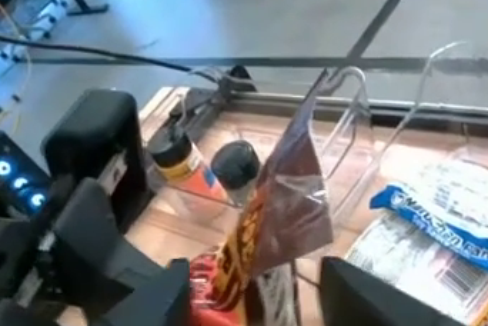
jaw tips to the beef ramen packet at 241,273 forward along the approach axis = 1.0 centimetres
